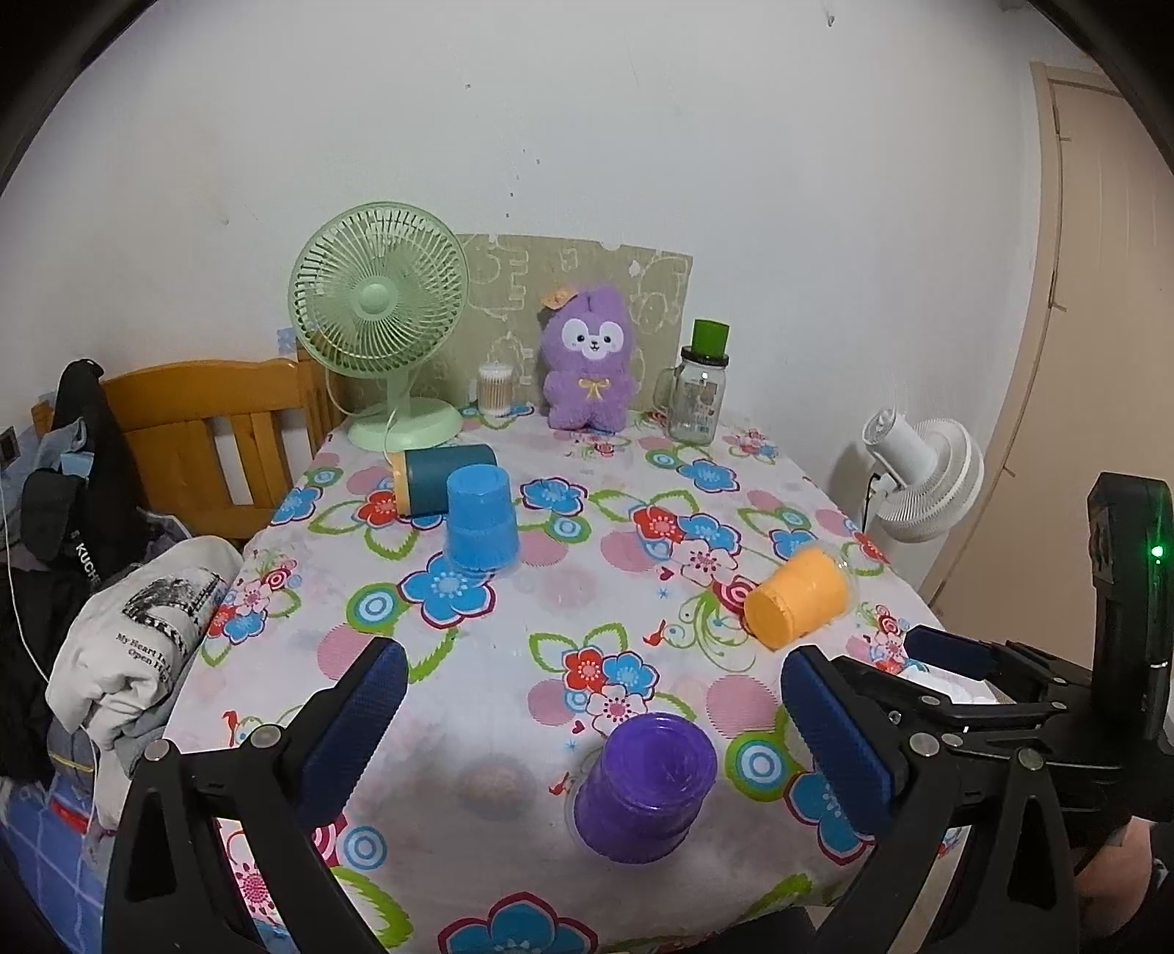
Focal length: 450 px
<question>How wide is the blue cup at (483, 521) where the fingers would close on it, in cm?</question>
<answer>Around 5.9 cm across.</answer>
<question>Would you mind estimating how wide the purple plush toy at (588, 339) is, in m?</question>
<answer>It measures about 0.124 m.</answer>
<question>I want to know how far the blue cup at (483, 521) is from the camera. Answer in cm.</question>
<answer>That's 36.6 cm.</answer>
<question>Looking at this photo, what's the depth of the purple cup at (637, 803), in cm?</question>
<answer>It's about 16.1 cm away.</answer>
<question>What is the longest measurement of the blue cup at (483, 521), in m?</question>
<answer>Around 0.094 m, longest side.</answer>
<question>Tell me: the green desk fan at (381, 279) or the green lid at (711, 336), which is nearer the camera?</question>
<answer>I'd say the green desk fan.</answer>
